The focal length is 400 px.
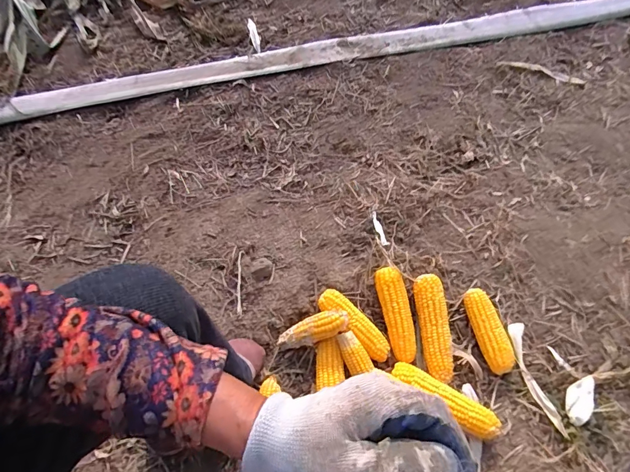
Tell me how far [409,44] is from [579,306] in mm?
859

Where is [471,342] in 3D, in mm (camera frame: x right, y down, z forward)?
(300, 203, 761)

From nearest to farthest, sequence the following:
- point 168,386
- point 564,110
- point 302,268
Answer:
point 168,386
point 302,268
point 564,110

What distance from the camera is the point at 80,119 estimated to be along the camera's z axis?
1.089m

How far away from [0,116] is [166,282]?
1.066m

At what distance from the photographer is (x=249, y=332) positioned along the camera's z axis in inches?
29.90

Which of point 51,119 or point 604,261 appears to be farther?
point 51,119

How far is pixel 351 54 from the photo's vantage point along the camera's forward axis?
1174 mm

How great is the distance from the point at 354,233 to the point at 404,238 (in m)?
0.107

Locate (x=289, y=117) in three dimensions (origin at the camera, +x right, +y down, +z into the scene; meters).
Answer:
(-0.070, -0.323, 1.083)

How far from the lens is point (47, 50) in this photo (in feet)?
4.136

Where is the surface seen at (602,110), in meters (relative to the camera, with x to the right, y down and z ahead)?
(0.767, -0.336, 1.061)

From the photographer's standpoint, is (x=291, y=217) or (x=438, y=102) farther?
(x=438, y=102)

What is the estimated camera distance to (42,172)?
1.019 meters

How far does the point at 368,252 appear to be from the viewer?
2.706ft

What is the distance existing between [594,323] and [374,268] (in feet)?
1.431

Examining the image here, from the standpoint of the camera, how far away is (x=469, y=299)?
2.504 feet

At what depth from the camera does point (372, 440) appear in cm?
23.8

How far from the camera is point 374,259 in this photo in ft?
2.659

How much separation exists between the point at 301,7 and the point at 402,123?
625 mm

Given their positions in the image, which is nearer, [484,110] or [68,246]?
[68,246]

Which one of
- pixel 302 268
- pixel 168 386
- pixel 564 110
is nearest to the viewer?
pixel 168 386
